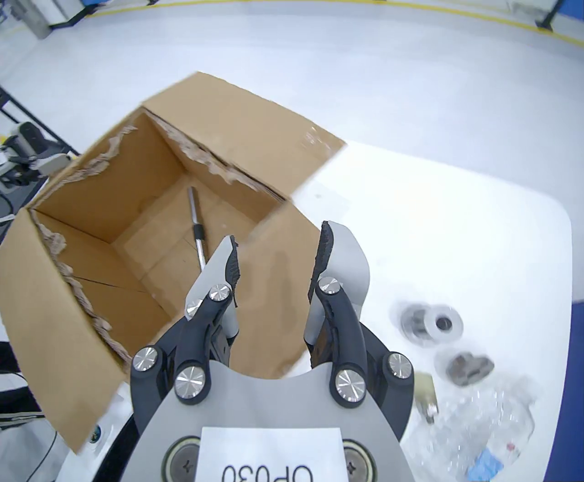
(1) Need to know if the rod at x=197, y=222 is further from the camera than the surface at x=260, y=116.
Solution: Yes
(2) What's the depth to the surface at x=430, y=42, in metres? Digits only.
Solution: 1.485
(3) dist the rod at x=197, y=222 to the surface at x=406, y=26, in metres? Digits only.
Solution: 2.358
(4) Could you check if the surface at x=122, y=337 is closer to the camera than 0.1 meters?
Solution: No
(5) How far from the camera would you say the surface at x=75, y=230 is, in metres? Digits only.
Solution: 0.375
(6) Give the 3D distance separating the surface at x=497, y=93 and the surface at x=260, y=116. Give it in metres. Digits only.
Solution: 1.852
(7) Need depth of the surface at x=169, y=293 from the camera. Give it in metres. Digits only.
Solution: 0.386
